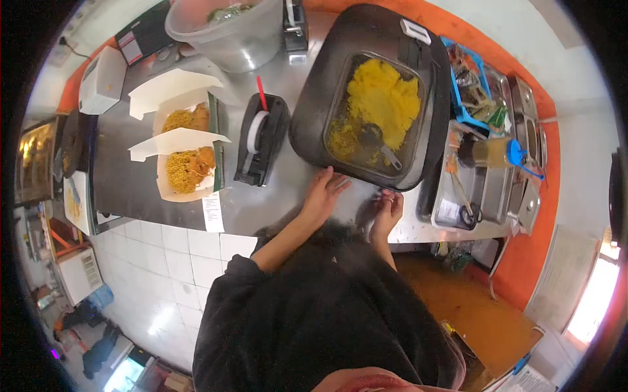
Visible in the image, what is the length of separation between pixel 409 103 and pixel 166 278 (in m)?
2.238

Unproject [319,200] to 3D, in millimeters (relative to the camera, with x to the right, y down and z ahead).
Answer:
(-1, 7, 382)

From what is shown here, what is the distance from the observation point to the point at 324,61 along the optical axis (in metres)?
0.394

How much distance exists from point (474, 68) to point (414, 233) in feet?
1.897

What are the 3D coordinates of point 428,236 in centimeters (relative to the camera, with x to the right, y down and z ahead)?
(31.7, 11.6, 51.7)

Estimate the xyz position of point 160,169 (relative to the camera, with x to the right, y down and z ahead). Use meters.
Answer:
(-0.411, -0.072, 0.389)

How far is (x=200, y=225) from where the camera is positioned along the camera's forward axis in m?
0.474

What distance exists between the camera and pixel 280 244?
1.180 ft

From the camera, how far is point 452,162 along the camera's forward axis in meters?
0.485

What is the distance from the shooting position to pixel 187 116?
399mm

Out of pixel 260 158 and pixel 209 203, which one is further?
pixel 209 203

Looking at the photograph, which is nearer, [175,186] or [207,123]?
[207,123]

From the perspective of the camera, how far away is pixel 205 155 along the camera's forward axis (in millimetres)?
431

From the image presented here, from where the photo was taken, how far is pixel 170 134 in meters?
0.336

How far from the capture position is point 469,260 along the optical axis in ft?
3.169

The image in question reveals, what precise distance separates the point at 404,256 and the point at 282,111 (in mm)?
1039

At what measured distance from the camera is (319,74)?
40.0cm

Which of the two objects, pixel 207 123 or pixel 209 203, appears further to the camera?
pixel 209 203

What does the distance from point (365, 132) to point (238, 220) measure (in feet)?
1.323

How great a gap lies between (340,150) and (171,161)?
1.426ft

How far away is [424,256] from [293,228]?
101.0 centimetres
